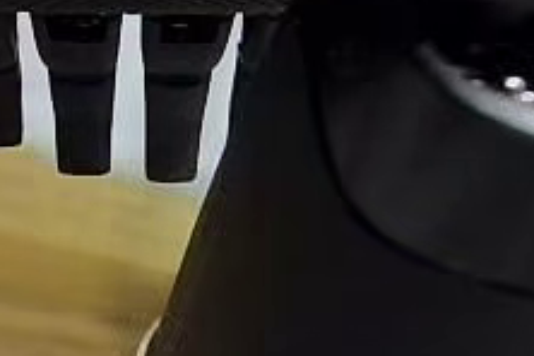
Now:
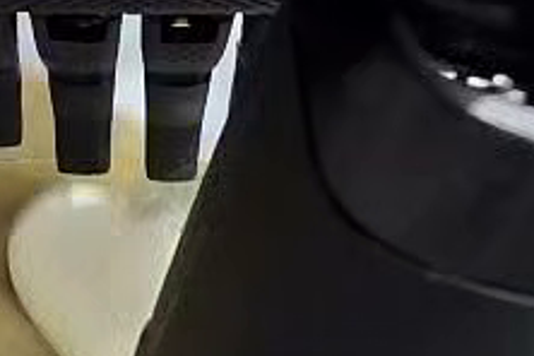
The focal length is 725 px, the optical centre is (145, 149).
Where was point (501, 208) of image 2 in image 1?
on the gripper
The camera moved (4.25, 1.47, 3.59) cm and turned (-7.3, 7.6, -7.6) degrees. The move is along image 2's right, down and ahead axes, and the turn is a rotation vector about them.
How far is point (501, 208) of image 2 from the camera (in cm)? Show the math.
In image 1: it moves with the camera, so can't triangulate
Depth by eye ≈ 5.1 cm
